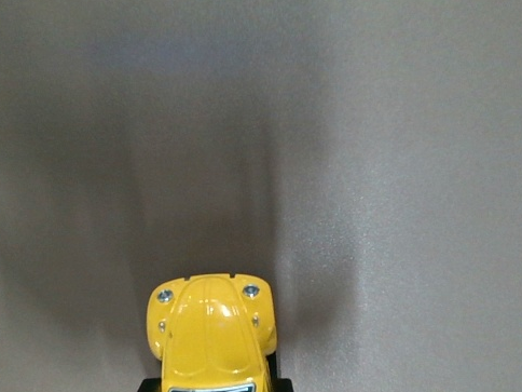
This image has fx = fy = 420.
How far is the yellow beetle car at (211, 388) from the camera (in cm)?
13.5
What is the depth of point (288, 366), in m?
0.17
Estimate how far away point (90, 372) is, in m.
0.17
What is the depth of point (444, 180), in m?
0.15
